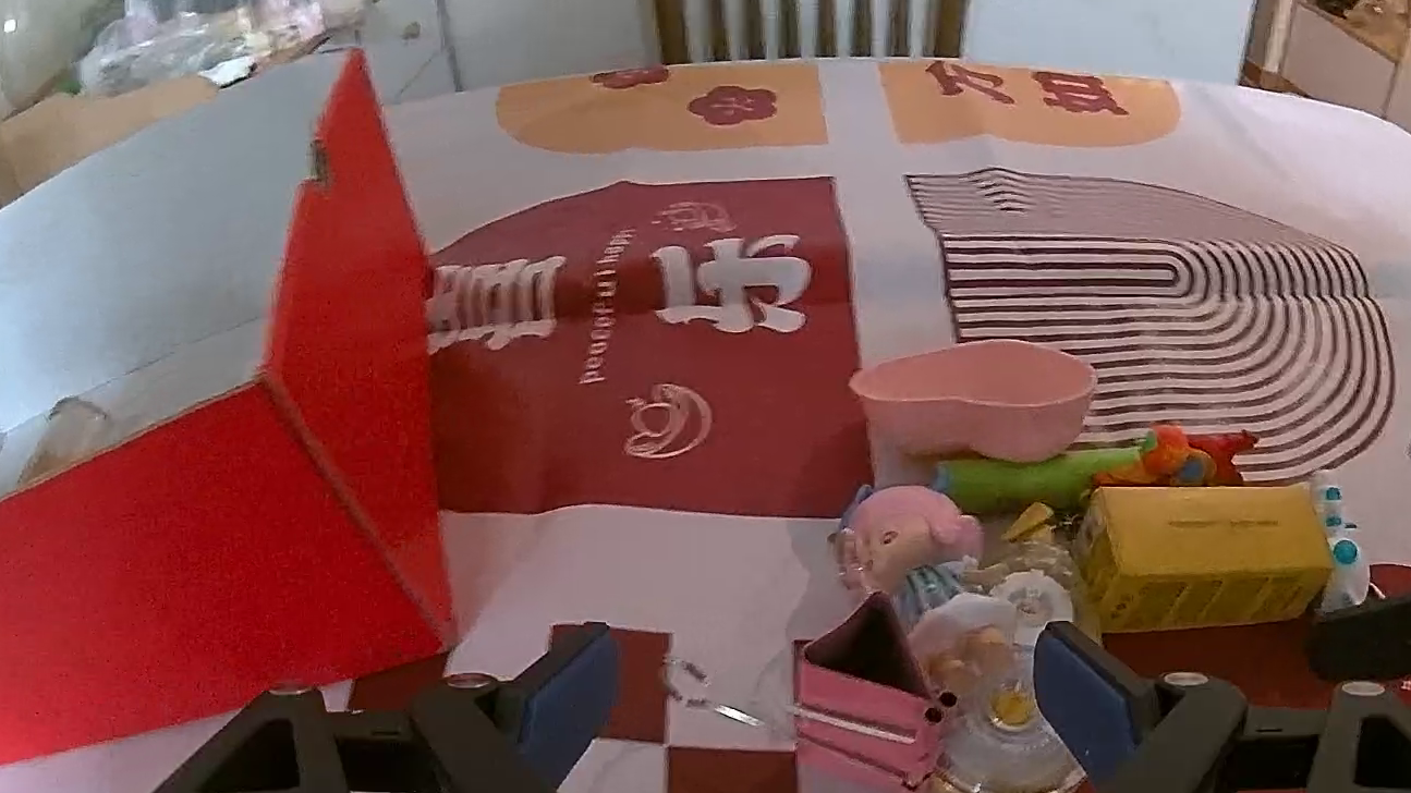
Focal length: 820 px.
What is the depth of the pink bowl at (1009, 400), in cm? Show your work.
True span ≈ 6.8 cm
Opposite edges: (861, 400), (1090, 400)
Apparent span = 1090 − 861 = 229 px
Depth = focal length × true span / apparent span = 820 × 6.8 / 229 = 24.3 cm
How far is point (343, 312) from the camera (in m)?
0.183
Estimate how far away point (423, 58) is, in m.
0.900
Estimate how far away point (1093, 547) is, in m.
0.209
